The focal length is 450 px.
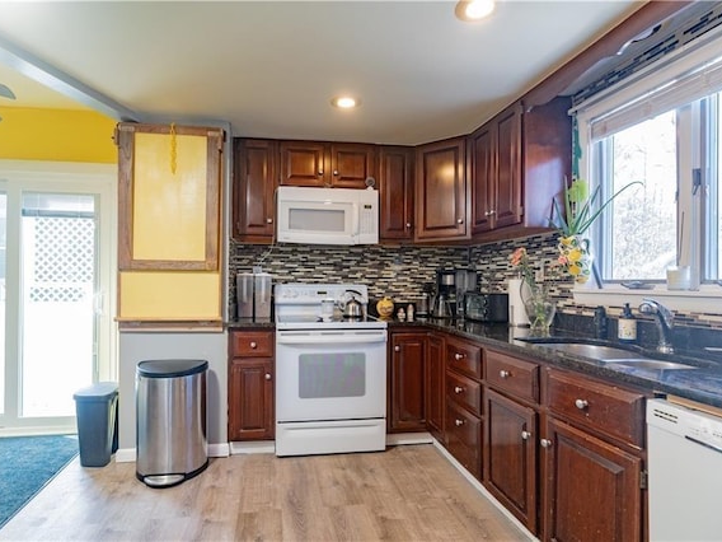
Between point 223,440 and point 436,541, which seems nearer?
point 436,541

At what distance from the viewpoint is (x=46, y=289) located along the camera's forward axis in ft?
10.9

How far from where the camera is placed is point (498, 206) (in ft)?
9.13

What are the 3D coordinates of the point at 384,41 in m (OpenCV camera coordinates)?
(0.10, -1.00, 1.95)

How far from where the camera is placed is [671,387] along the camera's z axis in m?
1.24

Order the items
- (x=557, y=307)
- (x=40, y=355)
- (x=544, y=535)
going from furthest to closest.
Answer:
(x=40, y=355)
(x=557, y=307)
(x=544, y=535)

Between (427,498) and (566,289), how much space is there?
141cm

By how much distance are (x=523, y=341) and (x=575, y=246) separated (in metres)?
0.62

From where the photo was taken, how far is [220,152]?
2930 mm

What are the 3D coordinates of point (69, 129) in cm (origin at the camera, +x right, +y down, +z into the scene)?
(-218, -106, 329)

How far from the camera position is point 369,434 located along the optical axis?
120 inches

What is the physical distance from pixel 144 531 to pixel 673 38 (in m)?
3.20

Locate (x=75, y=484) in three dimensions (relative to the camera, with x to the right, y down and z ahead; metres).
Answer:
(-1.63, 1.22, 2.53)

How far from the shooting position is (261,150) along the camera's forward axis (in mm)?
3323

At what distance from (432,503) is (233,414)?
4.57 ft

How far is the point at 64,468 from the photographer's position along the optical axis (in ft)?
8.92

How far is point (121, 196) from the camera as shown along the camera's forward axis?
280 cm

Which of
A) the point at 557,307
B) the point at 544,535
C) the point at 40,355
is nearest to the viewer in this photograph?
the point at 544,535

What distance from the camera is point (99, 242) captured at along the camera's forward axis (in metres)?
3.36

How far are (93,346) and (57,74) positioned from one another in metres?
2.00

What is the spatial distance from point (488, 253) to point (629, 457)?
89.3 inches

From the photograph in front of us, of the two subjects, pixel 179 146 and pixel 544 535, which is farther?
pixel 179 146
